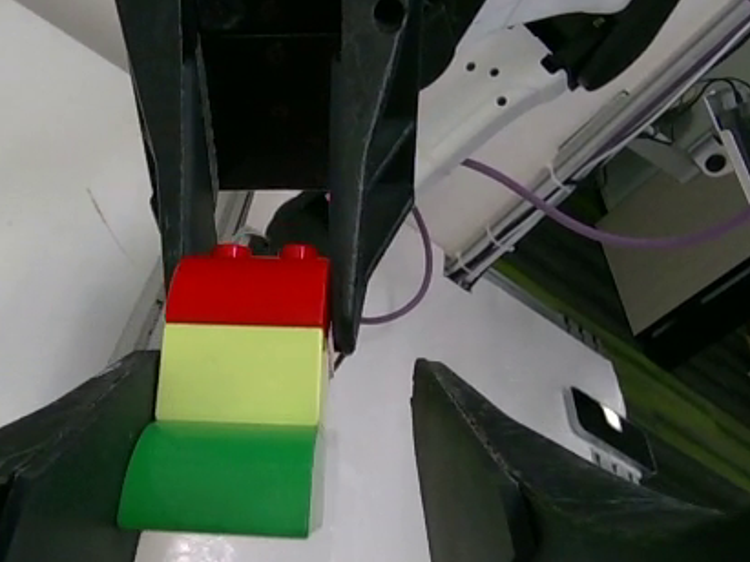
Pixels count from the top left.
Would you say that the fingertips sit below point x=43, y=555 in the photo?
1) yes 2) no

2) no

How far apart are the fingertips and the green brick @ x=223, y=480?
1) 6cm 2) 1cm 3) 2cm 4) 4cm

4) 4cm

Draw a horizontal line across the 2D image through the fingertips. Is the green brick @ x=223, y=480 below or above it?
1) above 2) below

2) below

